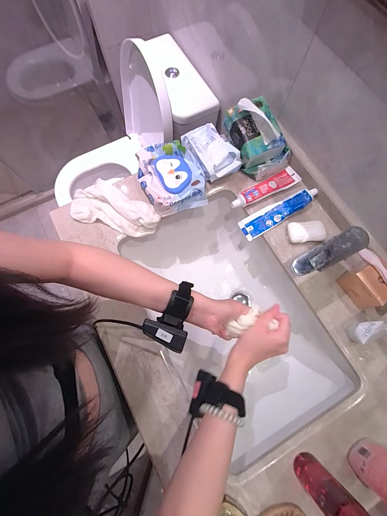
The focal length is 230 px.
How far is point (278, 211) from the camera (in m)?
0.521
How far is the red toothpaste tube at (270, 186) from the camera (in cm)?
55.0
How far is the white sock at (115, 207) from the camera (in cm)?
53.3
